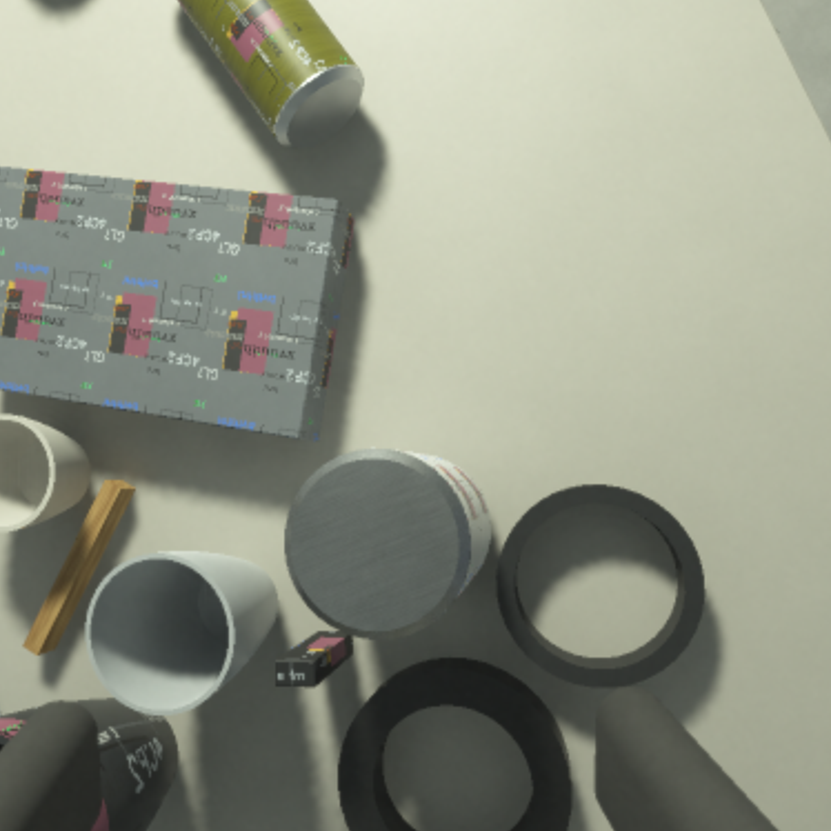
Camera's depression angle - 80 deg
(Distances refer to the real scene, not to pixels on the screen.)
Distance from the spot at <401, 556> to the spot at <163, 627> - 0.16 m
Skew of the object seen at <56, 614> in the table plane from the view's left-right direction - 62 deg
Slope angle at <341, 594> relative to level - 0 deg
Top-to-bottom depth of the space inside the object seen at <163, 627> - 0.09 m
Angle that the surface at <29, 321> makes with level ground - 0 deg
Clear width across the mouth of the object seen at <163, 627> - 0.06 m
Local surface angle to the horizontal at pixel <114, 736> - 82 deg
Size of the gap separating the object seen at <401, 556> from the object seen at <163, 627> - 0.03 m
